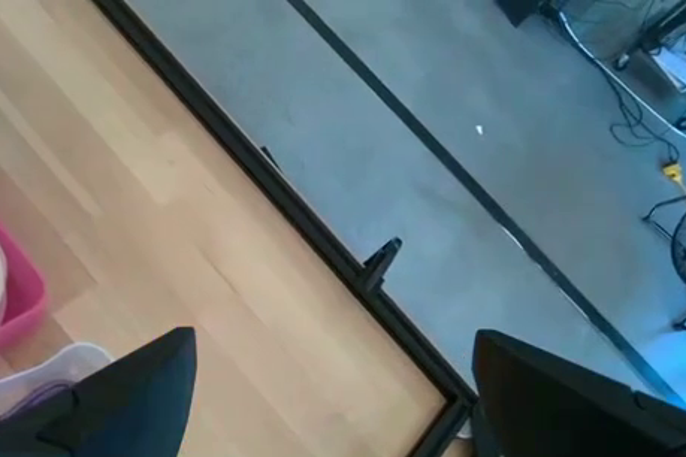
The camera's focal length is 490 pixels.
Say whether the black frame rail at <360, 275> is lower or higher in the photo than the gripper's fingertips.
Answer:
The black frame rail at <360, 275> is higher in the photo.
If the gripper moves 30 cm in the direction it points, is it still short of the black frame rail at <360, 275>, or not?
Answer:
yes
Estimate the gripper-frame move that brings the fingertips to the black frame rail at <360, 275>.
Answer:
You'd move 2.3 in right, 5.2 in down and 14.7 in forward.
